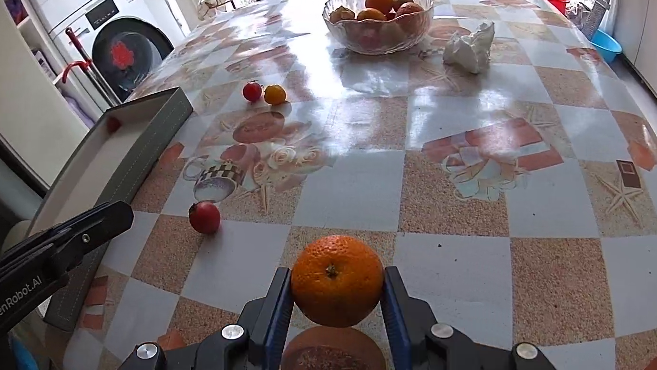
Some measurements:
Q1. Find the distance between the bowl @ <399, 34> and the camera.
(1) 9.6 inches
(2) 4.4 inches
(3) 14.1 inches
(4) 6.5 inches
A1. 1

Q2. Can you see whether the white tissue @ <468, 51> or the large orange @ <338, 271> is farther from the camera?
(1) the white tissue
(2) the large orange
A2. 1

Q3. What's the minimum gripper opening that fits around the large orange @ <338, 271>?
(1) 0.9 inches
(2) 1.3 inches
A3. 2

